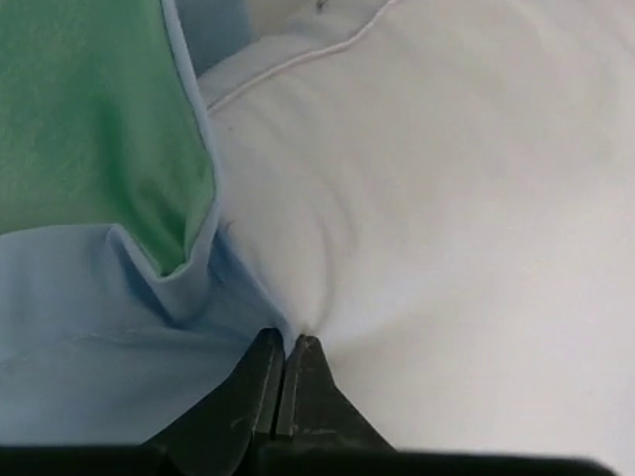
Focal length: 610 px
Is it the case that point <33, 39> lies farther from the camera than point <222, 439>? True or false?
true
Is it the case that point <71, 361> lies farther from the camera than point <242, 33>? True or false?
false
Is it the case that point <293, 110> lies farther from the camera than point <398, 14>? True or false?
false
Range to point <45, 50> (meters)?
0.197 m
